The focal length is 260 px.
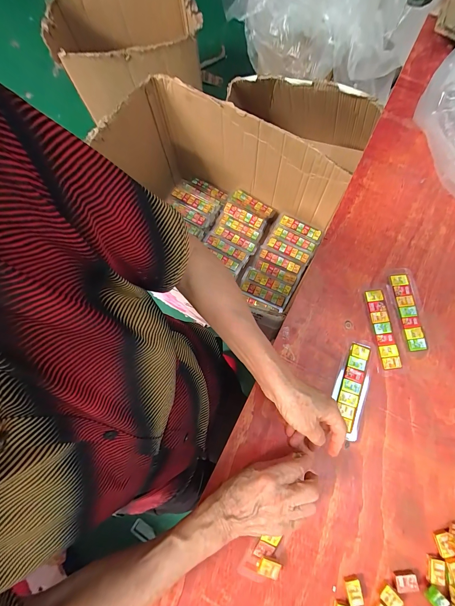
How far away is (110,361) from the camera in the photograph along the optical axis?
243 mm

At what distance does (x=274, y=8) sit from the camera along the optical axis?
1180 mm

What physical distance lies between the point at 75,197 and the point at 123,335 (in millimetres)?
112

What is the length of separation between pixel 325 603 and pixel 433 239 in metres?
0.539

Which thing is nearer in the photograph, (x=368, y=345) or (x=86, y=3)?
(x=368, y=345)

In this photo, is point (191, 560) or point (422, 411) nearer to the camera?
point (191, 560)

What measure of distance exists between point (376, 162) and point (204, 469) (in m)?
0.639

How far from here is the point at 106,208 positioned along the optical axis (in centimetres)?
21.9

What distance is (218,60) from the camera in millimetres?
1602

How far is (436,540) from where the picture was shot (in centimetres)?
27.7

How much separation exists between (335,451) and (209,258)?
285 mm

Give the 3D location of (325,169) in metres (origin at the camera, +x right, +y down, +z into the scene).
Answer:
(0.223, -0.294, 0.593)

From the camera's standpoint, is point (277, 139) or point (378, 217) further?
point (277, 139)

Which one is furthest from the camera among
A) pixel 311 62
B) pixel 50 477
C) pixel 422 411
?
pixel 311 62

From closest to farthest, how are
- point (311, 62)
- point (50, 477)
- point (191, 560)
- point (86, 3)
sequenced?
point (50, 477) → point (191, 560) → point (311, 62) → point (86, 3)

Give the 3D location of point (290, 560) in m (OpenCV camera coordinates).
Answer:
(0.079, 0.318, 0.287)

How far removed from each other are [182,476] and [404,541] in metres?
0.327

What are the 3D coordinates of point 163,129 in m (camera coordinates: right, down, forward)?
(-0.163, -0.455, 0.758)

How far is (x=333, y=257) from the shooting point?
0.413 metres

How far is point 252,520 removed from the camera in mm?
259

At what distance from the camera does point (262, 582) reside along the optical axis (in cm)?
27.8

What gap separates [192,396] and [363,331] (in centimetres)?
27.2

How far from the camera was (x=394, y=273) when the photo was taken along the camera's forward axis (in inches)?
15.51
